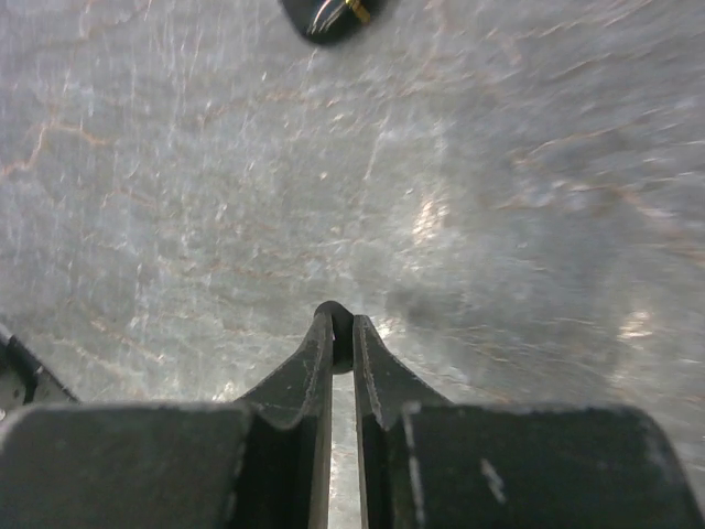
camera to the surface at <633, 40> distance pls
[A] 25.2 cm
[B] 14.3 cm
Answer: [B]
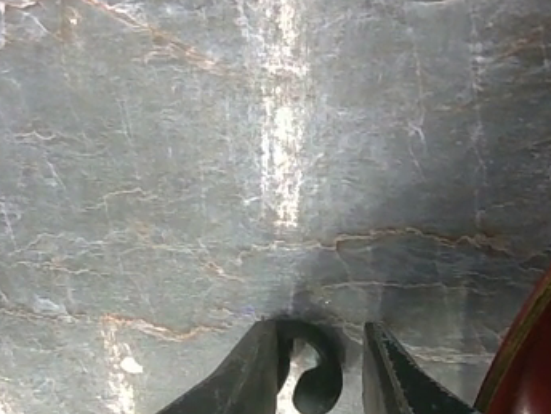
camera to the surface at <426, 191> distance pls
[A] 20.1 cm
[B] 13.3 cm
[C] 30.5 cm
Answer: [B]
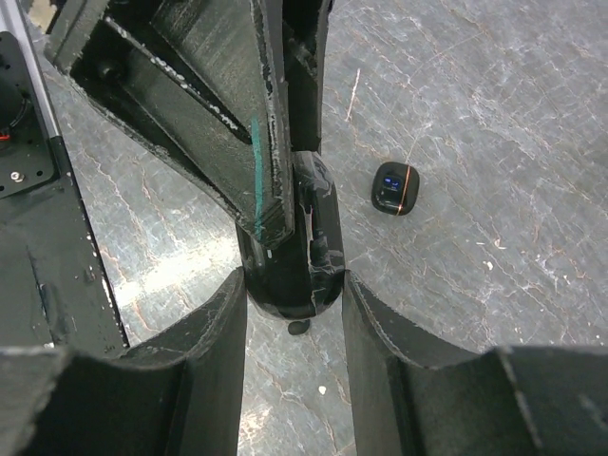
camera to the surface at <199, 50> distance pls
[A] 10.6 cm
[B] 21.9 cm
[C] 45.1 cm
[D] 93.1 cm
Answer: [A]
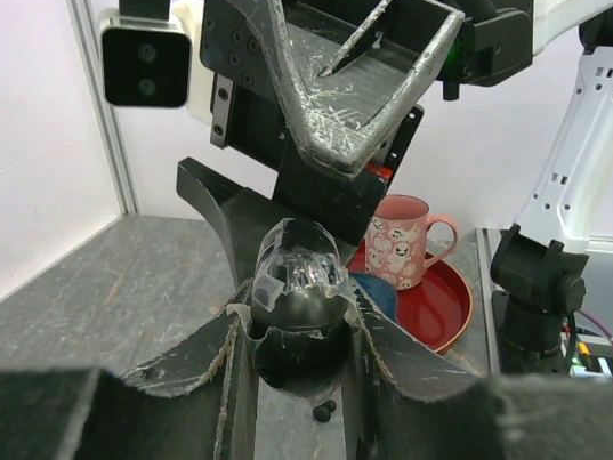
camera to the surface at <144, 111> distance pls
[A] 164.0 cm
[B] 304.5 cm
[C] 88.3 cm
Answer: [C]
